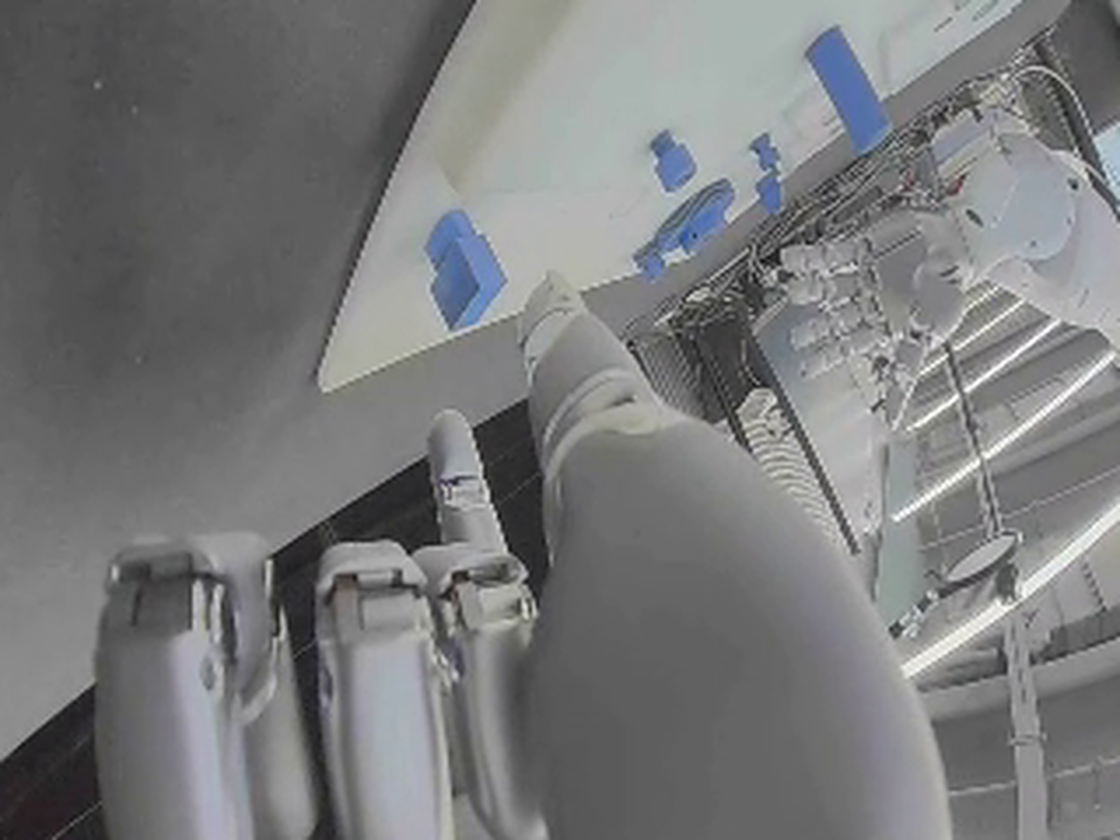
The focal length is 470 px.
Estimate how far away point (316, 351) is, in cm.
16.7
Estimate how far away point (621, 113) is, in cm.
11.5
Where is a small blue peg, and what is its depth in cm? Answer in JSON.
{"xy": [460, 267], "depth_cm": 13.4}
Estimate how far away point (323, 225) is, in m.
0.112
